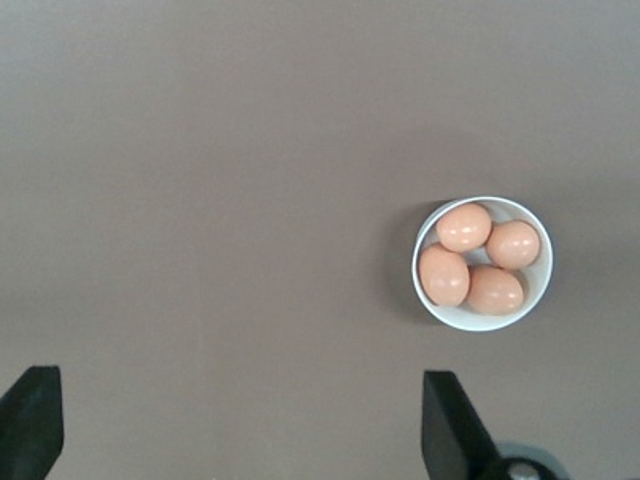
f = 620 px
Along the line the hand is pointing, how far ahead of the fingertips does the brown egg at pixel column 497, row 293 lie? 34.0 centimetres
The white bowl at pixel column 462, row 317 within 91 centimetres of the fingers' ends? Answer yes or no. yes
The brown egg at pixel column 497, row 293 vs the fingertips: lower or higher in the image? higher
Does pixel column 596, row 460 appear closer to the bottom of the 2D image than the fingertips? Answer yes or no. yes
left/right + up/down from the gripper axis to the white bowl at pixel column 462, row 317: right: 16.5 centimetres, down: 11.8 centimetres
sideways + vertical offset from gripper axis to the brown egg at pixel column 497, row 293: right: 19.0 centimetres, down: 9.2 centimetres
